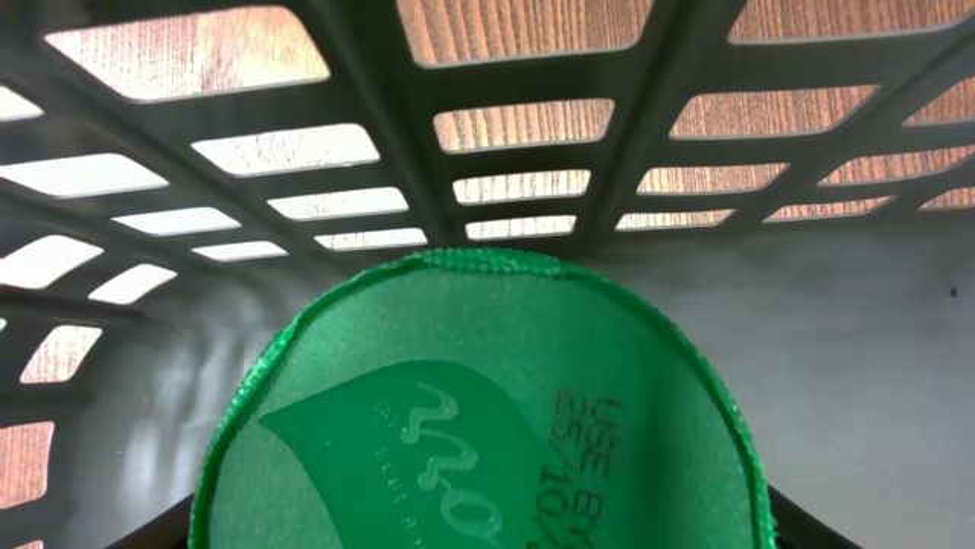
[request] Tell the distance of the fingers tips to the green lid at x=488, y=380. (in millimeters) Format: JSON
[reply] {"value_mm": 45}
